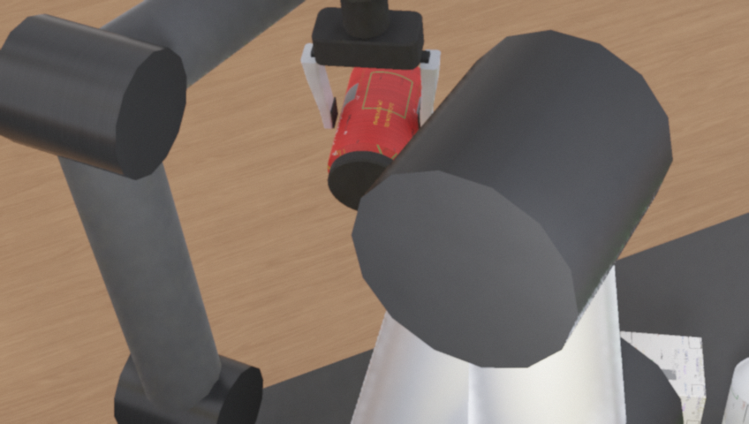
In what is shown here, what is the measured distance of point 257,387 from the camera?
1.25 metres

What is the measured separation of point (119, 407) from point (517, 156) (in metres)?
0.69

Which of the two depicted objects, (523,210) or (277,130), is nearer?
(523,210)

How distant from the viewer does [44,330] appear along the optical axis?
2.33 metres

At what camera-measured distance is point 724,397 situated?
1.39 metres

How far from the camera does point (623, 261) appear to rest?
1532 millimetres

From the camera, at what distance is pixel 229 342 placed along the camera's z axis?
90.81 inches

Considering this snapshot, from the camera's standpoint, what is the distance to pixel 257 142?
2.69 metres

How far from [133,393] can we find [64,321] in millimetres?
1162

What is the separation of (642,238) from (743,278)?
3.213 feet

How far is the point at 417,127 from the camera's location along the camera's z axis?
1484mm

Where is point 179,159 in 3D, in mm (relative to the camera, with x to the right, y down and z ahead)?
(-350, -94, 2650)

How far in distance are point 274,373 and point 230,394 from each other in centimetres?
106.0

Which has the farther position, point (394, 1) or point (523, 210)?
point (394, 1)

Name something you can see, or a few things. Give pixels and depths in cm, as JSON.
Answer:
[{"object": "jar", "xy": [372, 129], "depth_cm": 144.8}]

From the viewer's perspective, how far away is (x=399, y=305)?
678 millimetres

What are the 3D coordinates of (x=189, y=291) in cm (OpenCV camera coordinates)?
(-13.9, 5.9, 110.8)

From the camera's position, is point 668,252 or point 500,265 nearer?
point 500,265
